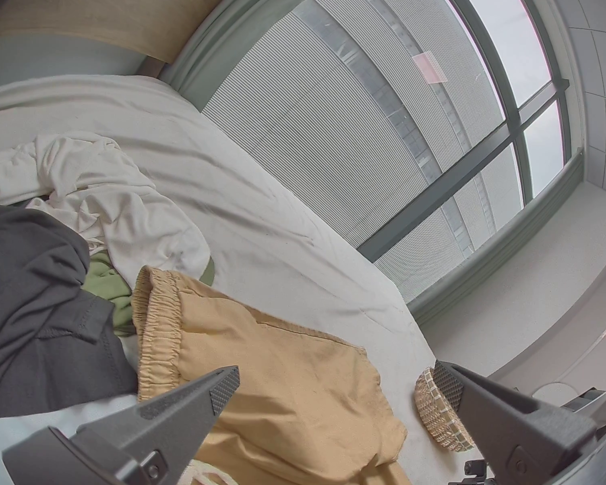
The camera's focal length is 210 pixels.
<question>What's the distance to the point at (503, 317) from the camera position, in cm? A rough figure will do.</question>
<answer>127 centimetres</answer>
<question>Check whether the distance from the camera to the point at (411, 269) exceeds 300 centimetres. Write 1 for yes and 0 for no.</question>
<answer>0</answer>
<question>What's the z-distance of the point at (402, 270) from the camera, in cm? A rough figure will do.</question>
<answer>150 centimetres</answer>
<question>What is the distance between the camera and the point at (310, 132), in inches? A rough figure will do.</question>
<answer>42 inches</answer>
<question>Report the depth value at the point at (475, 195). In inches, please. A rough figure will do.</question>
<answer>49 inches</answer>
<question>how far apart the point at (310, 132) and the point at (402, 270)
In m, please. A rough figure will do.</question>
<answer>1.18 metres</answer>
